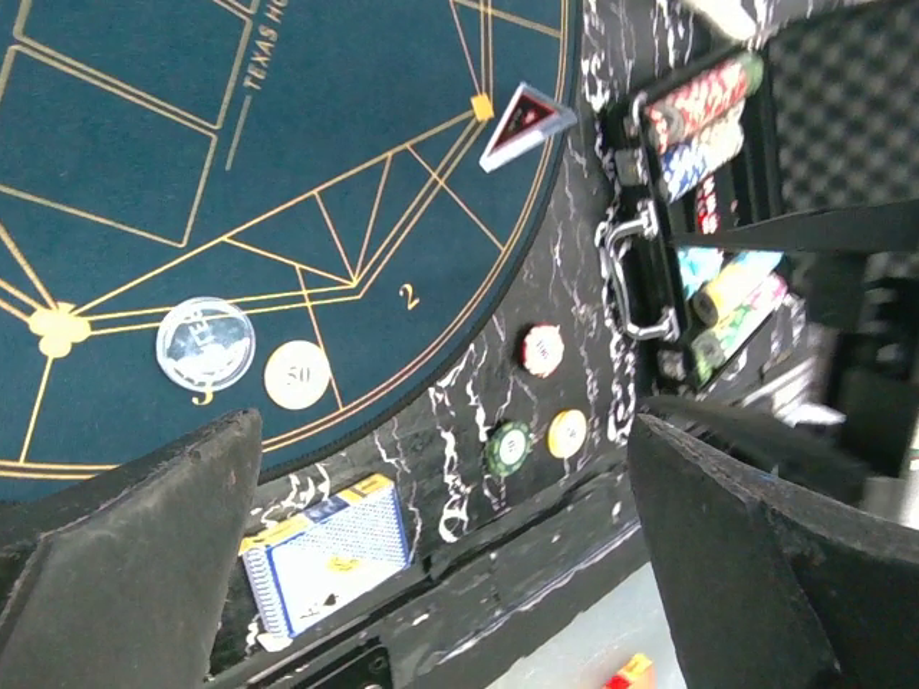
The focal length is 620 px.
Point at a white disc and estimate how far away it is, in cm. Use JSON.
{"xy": [299, 366], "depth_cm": 36.4}
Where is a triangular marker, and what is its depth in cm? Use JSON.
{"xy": [536, 118], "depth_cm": 41.1}
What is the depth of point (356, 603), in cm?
43.0
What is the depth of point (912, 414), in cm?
25.6
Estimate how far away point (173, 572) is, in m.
0.104
